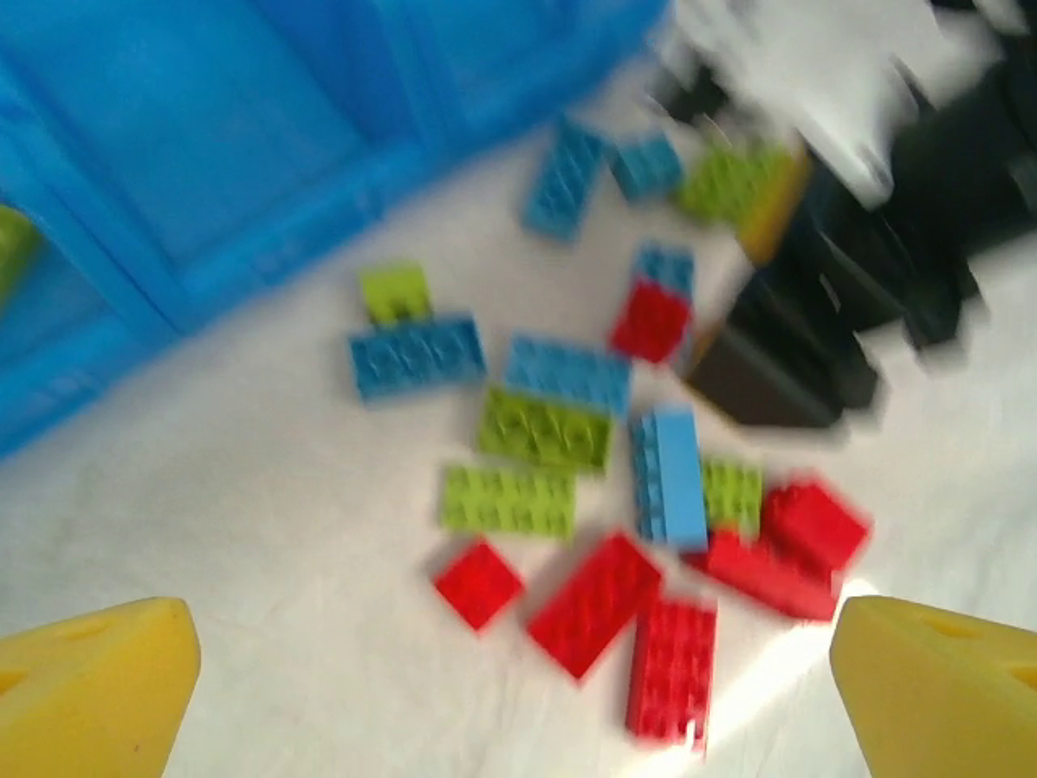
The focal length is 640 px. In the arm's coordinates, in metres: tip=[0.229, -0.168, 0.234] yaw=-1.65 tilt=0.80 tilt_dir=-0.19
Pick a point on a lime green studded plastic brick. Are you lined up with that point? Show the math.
Lime green studded plastic brick: at (488, 501)
Going straight down, the gripper lands at: (464, 620)
Error right in the picture: about 0.011 m
Error up in the picture: about 0.053 m
Picture right, in the arm's axes = (cos(yaw), sin(yaw)) = (cos(-1.65), sin(-1.65)) = (-0.079, -0.997)
Picture up, in the arm's axes = (-sin(yaw), cos(yaw)) = (0.997, -0.079)
Move = error right * picture right + error up * picture up = 0.011 * (-0.079, -0.997) + 0.053 * (0.997, -0.079) = (0.052, -0.015) m
Target = tip + move = (0.229, -0.168) + (0.052, -0.015) = (0.281, -0.183) m
Length of the move = sqrt(0.052^2 + (-0.015)^2) = 0.054 m
Lined up (within 0.02 m)? 0.054 >= 0.02, so no
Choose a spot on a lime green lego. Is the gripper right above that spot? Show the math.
Lime green lego: at (394, 290)
Going straight down, the gripper lands at: (464, 620)
Error right in the picture: about -0.037 m
Error up in the picture: about 0.151 m
Picture right, in the arm's axes = (cos(yaw), sin(yaw)) = (cos(-1.65), sin(-1.65)) = (-0.079, -0.997)
Picture up, in the arm's axes = (-sin(yaw), cos(yaw)) = (0.997, -0.079)
Move = error right * picture right + error up * picture up = -0.037 * (-0.079, -0.997) + 0.151 * (0.997, -0.079) = (0.153, 0.025) m
Target = tip + move = (0.229, -0.168) + (0.153, 0.025) = (0.382, -0.143) m
Length of the move = sqrt(0.153^2 + 0.025^2) = 0.155 m
Lined up (within 0.02 m)? 0.155 >= 0.02, so no
